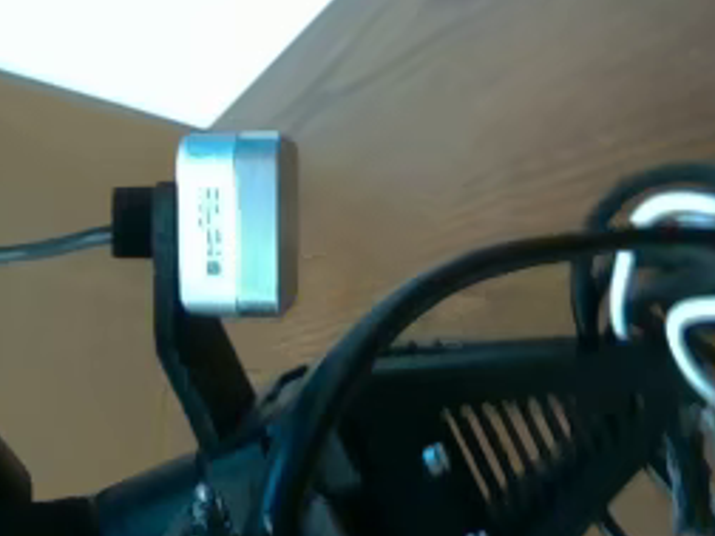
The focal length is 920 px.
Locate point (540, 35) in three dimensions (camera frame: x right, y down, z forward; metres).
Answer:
(0.104, -0.135, 0.548)

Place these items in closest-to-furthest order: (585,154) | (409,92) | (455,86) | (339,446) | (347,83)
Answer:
(339,446)
(585,154)
(455,86)
(409,92)
(347,83)

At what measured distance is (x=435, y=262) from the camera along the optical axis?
592 millimetres

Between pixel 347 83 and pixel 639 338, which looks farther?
pixel 347 83

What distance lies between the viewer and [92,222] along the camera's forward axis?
1.018 m

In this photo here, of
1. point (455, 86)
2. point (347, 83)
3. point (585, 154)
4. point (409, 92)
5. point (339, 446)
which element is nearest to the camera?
point (339, 446)

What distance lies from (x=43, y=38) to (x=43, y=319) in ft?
1.002

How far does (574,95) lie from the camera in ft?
1.672

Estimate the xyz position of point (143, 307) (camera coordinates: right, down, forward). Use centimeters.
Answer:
(-24.4, 4.5, 102.3)

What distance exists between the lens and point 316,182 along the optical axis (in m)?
0.785

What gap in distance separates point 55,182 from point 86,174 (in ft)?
0.125

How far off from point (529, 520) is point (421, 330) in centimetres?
39.3

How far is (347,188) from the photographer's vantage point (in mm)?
730

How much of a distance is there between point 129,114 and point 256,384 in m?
0.433

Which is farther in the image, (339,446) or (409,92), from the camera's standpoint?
(409,92)

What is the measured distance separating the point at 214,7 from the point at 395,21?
0.795ft

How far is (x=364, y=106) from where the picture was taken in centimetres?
73.7

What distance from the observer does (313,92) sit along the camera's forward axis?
2.739 ft

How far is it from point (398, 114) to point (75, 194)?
485 mm

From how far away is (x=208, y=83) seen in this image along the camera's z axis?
3.334 feet

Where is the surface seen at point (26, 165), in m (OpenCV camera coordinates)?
(-0.372, -0.115, 0.993)

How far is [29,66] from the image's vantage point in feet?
3.323

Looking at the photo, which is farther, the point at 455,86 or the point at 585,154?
the point at 455,86
